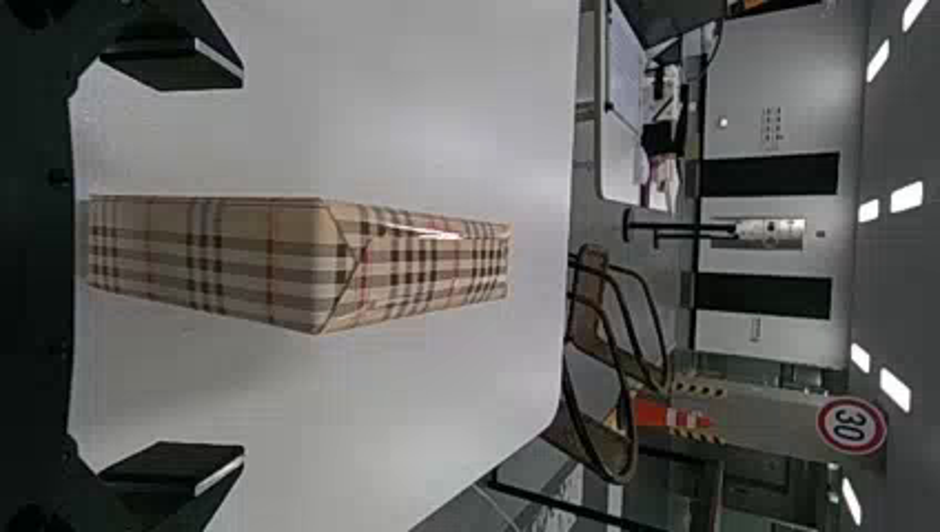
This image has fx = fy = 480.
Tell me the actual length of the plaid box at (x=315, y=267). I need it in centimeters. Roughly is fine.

14 centimeters

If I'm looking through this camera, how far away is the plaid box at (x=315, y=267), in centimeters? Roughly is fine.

11 centimeters

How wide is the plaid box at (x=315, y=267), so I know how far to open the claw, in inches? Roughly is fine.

1 inch

